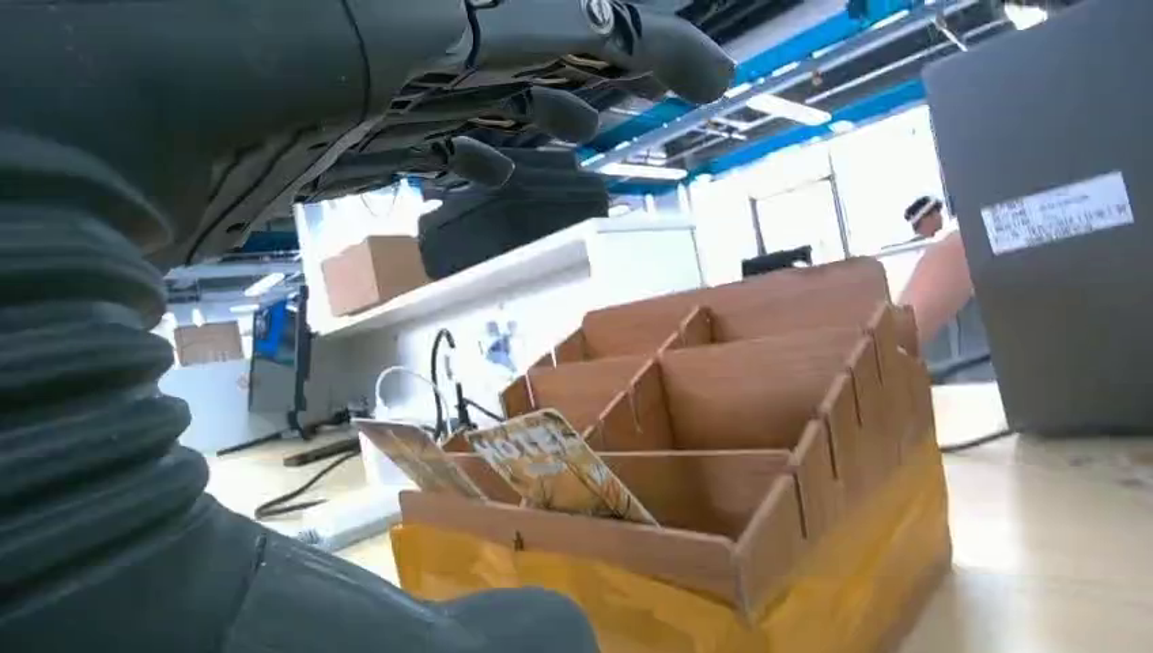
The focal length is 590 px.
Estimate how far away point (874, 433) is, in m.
0.205
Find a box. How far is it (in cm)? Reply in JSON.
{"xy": [374, 271], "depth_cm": 102.2}
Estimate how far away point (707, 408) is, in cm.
27.2
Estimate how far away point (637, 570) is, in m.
0.179
